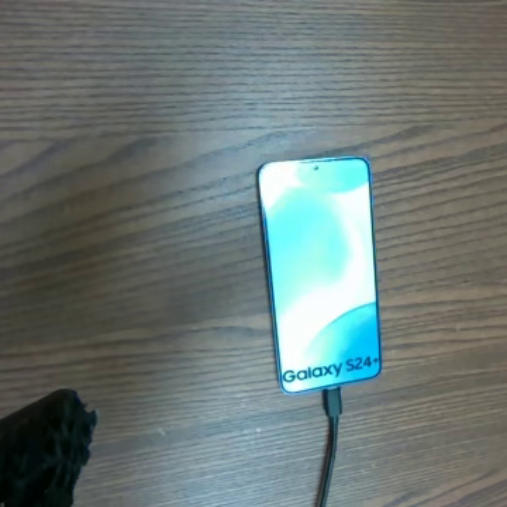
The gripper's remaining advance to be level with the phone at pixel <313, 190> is 0.217 meters.
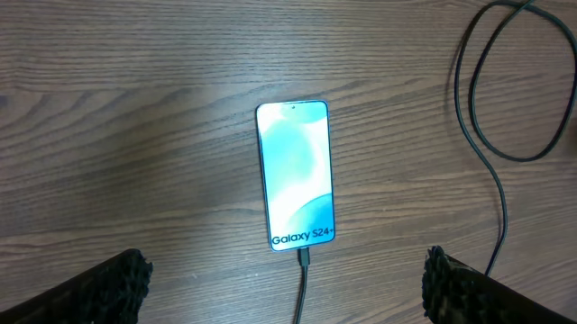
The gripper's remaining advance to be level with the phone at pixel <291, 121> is 0.217 meters.
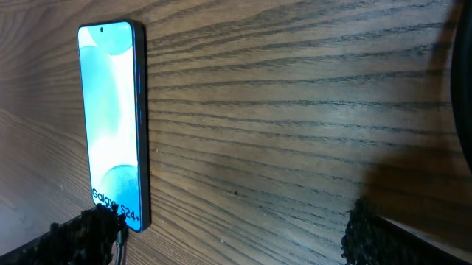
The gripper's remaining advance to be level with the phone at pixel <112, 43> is 0.103 meters.
